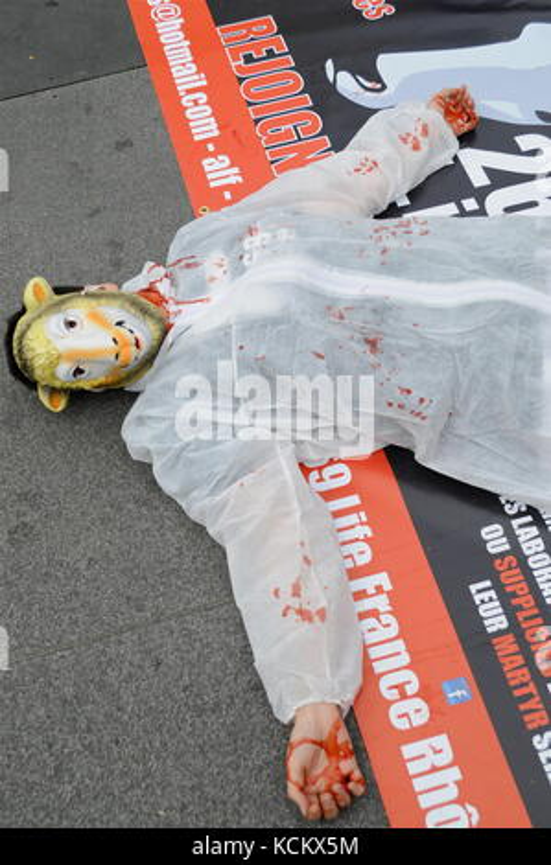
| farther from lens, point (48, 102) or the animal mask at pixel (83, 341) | Point (48, 102). |
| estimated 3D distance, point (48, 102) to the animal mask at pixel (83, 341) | 0.87 metres. |
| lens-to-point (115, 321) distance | 2.28 metres. |
